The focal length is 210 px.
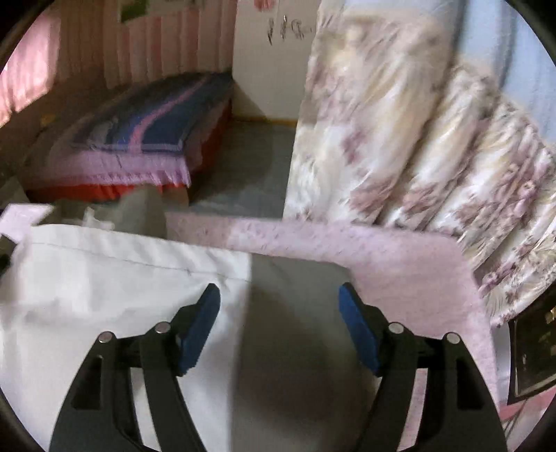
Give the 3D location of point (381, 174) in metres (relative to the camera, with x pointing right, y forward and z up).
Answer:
(0.103, 0.193, 0.054)

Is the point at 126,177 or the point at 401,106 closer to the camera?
the point at 401,106

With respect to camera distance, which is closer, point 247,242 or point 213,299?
point 213,299

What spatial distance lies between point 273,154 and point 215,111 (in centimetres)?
63.2

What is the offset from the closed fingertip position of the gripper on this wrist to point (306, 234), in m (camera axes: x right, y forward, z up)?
(0.028, 0.096, 0.030)

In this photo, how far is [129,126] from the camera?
0.85m

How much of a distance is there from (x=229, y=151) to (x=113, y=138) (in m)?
1.01

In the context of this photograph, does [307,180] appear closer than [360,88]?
No

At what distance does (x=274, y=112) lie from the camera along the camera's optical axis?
2057 mm

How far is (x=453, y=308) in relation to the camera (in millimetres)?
173

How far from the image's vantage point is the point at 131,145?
0.83 m

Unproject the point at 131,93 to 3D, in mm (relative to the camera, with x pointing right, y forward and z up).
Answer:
(-1485, 1440, 1358)

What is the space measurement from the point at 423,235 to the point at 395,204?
0.06 m

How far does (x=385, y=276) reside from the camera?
0.646 ft

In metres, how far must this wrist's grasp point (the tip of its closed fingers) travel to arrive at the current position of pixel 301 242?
0.09

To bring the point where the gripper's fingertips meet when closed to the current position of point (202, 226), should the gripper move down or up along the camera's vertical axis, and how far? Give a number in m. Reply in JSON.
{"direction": "up", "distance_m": 0.038}

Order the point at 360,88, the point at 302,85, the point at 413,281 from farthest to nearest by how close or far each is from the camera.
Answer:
1. the point at 302,85
2. the point at 413,281
3. the point at 360,88

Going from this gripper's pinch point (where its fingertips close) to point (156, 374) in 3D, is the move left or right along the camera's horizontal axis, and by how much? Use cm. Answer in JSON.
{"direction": "left", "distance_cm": 3.9}

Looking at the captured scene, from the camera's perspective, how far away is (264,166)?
159.3 centimetres

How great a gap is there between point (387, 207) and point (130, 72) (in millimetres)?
3465

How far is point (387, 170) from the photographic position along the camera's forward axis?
189 millimetres

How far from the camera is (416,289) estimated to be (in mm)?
189

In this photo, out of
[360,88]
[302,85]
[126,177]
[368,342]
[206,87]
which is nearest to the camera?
[368,342]

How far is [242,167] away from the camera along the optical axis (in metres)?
1.55

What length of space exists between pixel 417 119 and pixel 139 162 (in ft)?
3.84

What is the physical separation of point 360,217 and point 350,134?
0.310ft

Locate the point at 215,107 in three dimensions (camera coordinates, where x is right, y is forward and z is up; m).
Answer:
(-0.426, 1.244, 0.817)
